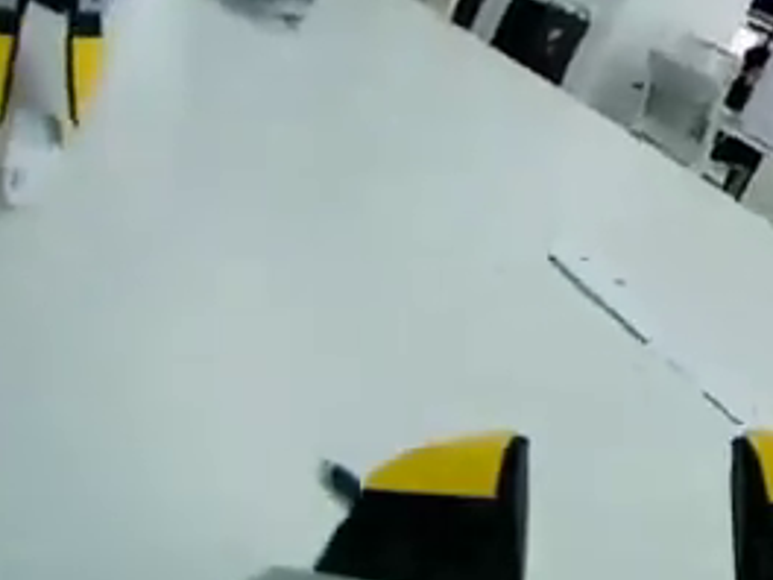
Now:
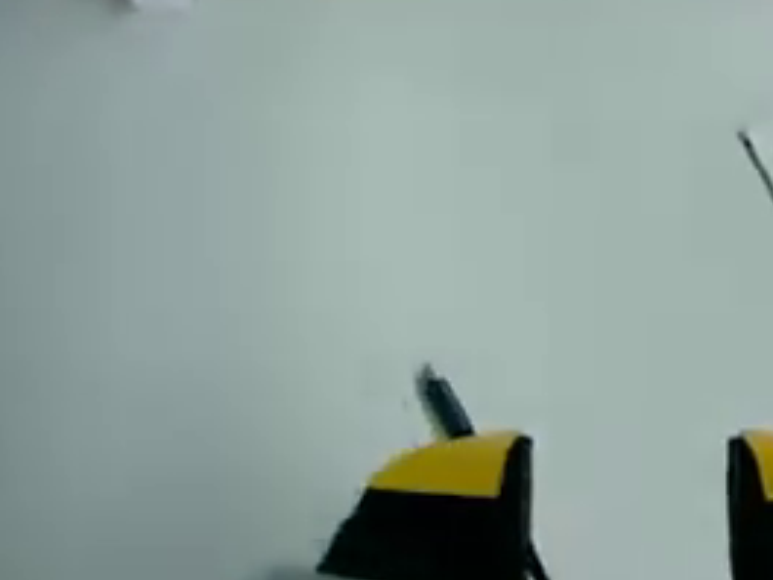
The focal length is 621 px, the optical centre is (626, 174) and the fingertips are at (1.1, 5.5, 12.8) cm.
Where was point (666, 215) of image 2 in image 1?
[497, 326]
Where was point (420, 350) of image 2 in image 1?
[310, 453]
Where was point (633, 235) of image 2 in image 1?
[473, 345]
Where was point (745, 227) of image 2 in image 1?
[570, 330]
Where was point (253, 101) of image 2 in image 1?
[122, 274]
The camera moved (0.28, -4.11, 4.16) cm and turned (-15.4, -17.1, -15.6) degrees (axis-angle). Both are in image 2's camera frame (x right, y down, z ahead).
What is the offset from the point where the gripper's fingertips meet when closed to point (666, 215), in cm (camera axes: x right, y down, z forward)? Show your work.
Same point in image 1: (497, 326)
Lens distortion: small
Without the rotation = (497, 326) rotated by (15.4, 17.1, 15.6) degrees = (672, 142)
Parallax in y = 142 - 215 = -73 px
Pixels from centre = 142 - 174 = -32 px
Depth = (focal length · move down - pixels from centre · move ahead) / parallax = (621 · (-4.11) - (-32) · 4.16) / (-73) = (-2552.31 - (-133.12)) / (-73) = -2419.19 / (-73) = 33.1 cm
Right of the camera = (x - centre x) · depth / focal length = (666 - 626) · 33.1 / 621 = 2.1 cm
Down from the camera = (y - centre y) · depth / focal length = (215 - 174) · 33.1 / 621 = 2.2 cm
Offset = (right, down, depth) - fingertips = (2.1, 2.2, 33.1) - (1.1, 5.5, 12.8) = (1.0, -3.3, 20.3) cm
Between the fingers? no
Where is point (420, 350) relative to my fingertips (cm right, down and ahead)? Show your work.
Same point in image 1: (310, 453)
Lens distortion: too large to triangulate
Estimated depth ≈ 20.1 cm
Right of the camera ≈ -7.2 cm
Down from the camera ≈ 6.1 cm
Offset = (right, down, depth) - fingertips = (-7.2, 6.1, 20.1) - (1.1, 5.5, 12.8) = (-8.3, 0.6, 7.3) cm
Between the fingers? no
